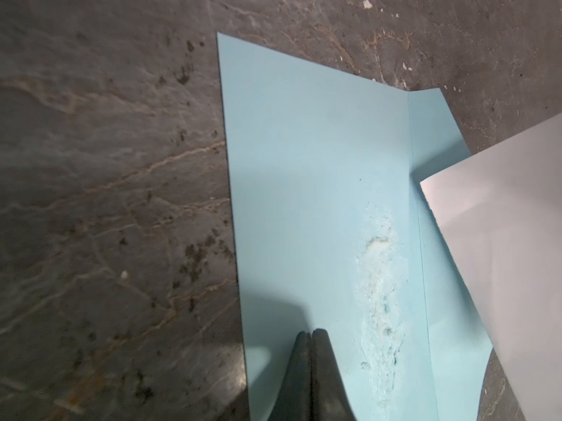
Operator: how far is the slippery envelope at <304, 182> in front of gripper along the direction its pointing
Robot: Estimated 3.3 cm.
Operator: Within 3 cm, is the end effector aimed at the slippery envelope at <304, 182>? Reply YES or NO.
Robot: NO.
